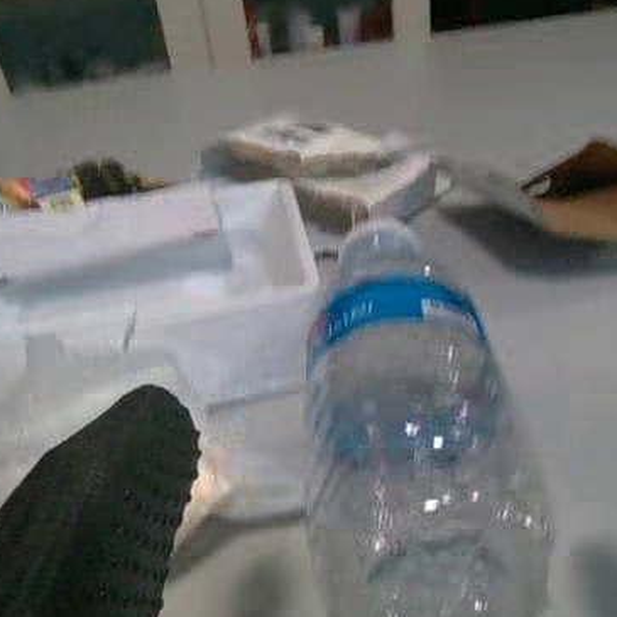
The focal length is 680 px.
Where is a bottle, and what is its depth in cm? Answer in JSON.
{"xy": [413, 453], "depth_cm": 13.4}
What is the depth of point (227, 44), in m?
1.05
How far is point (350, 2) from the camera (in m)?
1.13
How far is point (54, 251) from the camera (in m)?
0.28
